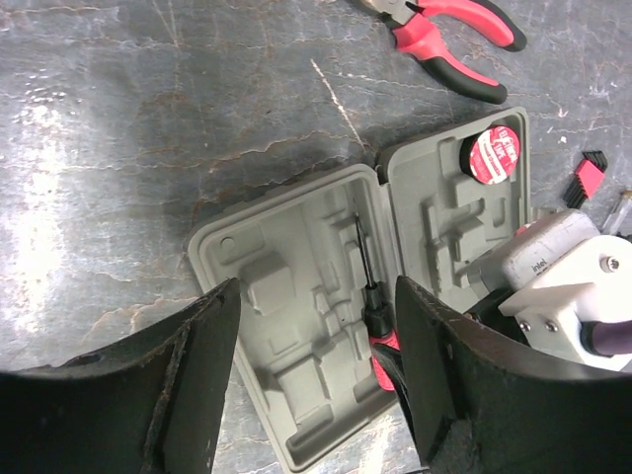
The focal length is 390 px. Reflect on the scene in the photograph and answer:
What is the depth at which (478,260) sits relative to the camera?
32.0 cm

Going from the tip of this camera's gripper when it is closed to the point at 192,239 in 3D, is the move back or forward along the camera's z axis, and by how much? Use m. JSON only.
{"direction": "forward", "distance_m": 0.064}

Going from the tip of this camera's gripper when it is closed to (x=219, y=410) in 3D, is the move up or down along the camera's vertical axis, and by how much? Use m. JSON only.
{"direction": "down", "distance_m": 0.034}

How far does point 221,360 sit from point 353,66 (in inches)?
7.61

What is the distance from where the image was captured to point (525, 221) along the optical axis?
0.328 m

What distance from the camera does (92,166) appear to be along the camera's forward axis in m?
0.193

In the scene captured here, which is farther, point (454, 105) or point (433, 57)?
point (454, 105)

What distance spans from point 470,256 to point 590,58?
0.208 metres

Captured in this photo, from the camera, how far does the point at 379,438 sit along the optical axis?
0.352m

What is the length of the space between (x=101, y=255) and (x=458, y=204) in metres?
0.236

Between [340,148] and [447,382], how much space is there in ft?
0.612

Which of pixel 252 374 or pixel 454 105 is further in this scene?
pixel 454 105

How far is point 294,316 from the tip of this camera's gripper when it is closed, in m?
0.123

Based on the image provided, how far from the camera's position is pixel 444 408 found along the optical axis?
0.091m

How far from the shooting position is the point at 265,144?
0.229 m

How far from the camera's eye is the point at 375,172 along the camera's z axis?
0.264 m

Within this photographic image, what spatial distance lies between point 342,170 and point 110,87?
0.421ft

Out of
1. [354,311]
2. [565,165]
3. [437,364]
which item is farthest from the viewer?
[565,165]

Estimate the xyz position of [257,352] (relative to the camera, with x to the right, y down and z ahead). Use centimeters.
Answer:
(-4.3, 7.6, 25.8)

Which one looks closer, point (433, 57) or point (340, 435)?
point (433, 57)

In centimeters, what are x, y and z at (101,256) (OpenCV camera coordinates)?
(-11.8, 1.0, 20.6)

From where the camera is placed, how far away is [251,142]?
225 mm

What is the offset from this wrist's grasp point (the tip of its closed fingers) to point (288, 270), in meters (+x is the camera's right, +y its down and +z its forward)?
(-0.018, 0.000, 0.088)

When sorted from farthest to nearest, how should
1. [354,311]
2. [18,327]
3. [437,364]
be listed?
[354,311], [18,327], [437,364]

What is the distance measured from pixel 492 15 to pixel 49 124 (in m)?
0.266

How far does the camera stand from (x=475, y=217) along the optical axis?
0.303m

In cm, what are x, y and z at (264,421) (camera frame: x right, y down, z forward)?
(-3.9, 12.3, 26.0)
